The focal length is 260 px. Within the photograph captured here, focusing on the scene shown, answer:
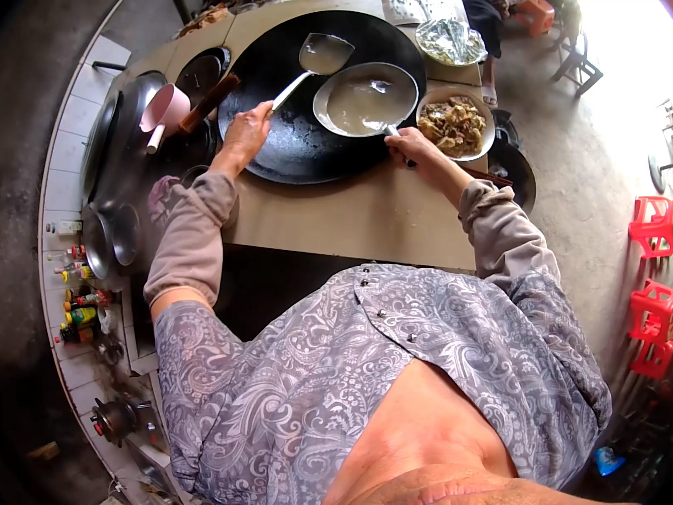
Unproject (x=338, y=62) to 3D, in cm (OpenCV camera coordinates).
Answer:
(0.4, -46.9, 51.6)

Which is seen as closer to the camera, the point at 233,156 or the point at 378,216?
the point at 233,156

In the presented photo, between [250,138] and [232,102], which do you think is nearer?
[250,138]

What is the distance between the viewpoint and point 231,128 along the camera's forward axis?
368 mm

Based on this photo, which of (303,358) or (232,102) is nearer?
(303,358)

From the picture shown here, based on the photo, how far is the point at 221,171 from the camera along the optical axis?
13.27 inches

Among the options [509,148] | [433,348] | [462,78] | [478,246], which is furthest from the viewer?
[509,148]

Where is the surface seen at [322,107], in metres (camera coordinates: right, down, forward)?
(-0.035, -0.360, 0.576)

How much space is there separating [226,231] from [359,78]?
0.508 metres

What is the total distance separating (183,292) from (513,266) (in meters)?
0.416

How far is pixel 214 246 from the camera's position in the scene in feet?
1.104

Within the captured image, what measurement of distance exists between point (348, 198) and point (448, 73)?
0.403m

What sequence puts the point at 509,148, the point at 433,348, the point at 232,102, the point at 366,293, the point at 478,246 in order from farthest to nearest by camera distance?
the point at 509,148 > the point at 232,102 > the point at 478,246 > the point at 366,293 > the point at 433,348

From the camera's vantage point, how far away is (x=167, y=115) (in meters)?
0.529

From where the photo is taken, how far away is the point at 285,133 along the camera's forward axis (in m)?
0.690

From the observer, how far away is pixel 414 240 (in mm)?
539

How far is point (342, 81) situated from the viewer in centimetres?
54.7

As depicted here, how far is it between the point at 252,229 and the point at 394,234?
0.329 meters

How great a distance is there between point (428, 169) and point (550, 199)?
1339 mm

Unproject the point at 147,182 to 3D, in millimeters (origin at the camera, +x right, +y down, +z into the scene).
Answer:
(-624, -226, 666)

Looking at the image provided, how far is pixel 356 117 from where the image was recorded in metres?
0.554

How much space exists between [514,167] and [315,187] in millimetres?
790

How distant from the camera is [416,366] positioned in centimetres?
19.3
